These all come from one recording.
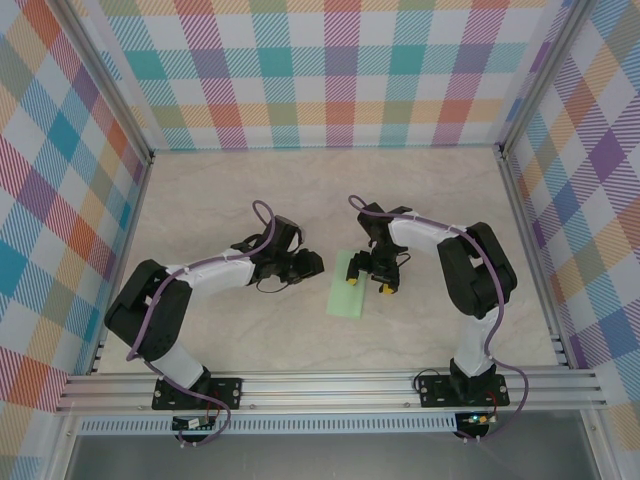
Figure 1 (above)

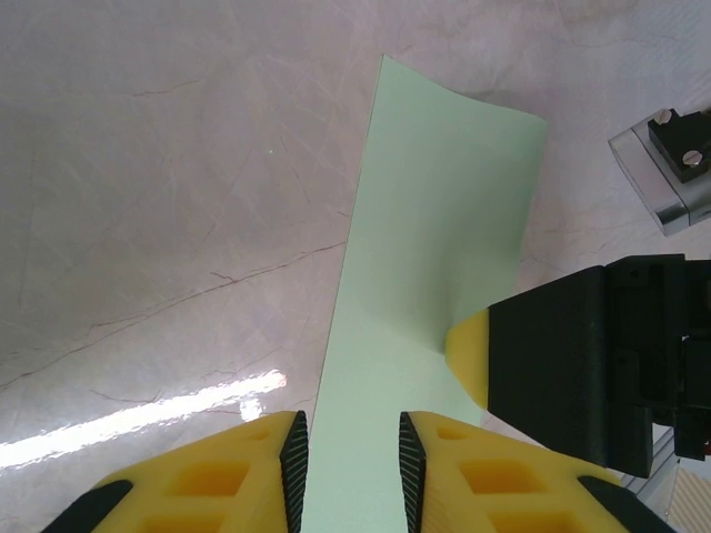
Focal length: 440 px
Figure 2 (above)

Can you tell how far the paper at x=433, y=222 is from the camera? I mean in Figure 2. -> about 179 mm
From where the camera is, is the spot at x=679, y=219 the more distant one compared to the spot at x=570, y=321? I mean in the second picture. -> yes
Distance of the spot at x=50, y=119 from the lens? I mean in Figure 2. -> about 94 mm
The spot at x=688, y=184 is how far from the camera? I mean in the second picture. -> about 154 mm
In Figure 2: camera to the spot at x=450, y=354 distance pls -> about 181 mm
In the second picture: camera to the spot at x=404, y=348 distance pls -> about 183 mm
